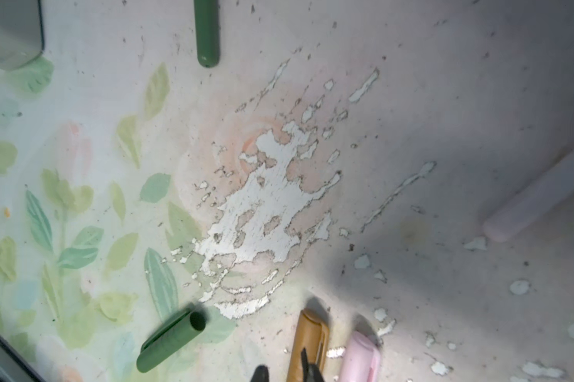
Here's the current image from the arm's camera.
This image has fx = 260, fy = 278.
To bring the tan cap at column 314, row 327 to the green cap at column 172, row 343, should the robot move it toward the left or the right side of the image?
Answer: left
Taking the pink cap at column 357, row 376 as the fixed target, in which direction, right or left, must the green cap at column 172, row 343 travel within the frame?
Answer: right
